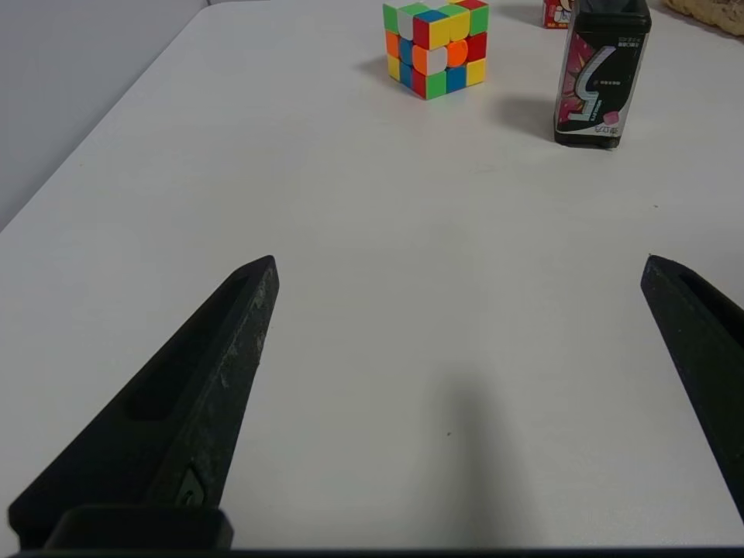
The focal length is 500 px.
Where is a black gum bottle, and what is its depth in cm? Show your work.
Pixel: (601, 77)
Opposite edges: (563, 65), (636, 77)
Size in the image = √((636 - 563)² + (77 - 65)²) = 74 px
Real size ≈ 4.1 cm
Distance from the camera = focal length × real size / size in the image = 500 × 4.1 / 74 = 27.7 cm
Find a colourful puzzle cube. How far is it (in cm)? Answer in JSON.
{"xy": [436, 47], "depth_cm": 34.2}
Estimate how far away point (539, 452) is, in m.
0.178
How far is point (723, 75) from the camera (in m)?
0.382
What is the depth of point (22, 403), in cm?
19.8
